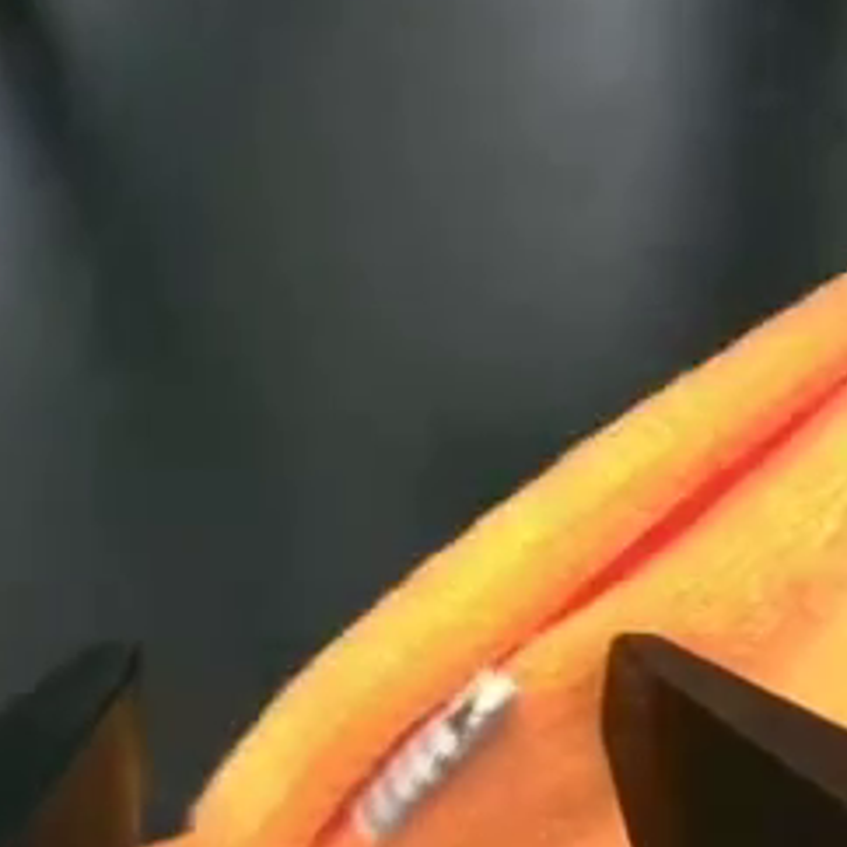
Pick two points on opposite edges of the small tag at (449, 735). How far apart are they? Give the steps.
Real size ≈ 2.4 cm
Edge pixels: (357, 833), (509, 673)
Apparent size = sqrt((509 - 357)^2 + (833 - 673)^2) = 221 px
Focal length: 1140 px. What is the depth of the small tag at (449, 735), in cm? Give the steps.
Depth = focal length * real size / apparent size = 1140 * 2.4 / 221 = 12.4 cm
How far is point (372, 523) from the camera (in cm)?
19.1
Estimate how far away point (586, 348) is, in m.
0.199
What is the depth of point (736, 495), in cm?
11.9
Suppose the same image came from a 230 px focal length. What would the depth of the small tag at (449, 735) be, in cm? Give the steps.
Depth = focal length * real size / apparent size = 230 * 2.4 / 221 = 2.5 cm
